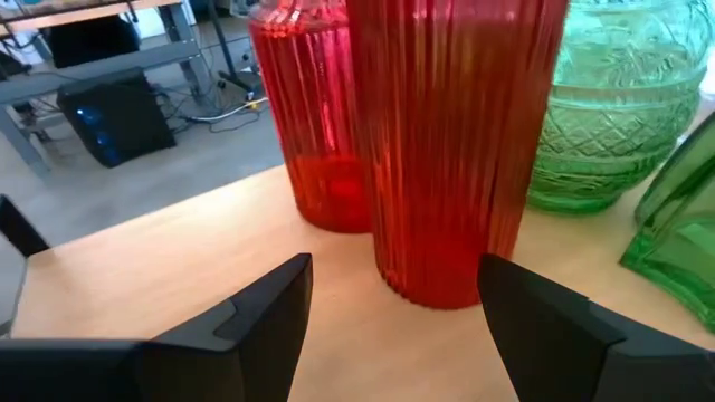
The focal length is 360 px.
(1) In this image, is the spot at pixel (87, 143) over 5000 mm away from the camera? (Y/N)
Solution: N
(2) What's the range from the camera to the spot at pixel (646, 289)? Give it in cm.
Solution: About 12.2 cm
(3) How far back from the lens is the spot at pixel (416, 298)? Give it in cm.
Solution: About 12.4 cm
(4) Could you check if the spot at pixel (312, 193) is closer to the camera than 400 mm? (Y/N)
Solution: Y
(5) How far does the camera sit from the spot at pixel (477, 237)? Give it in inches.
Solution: About 4.1 in
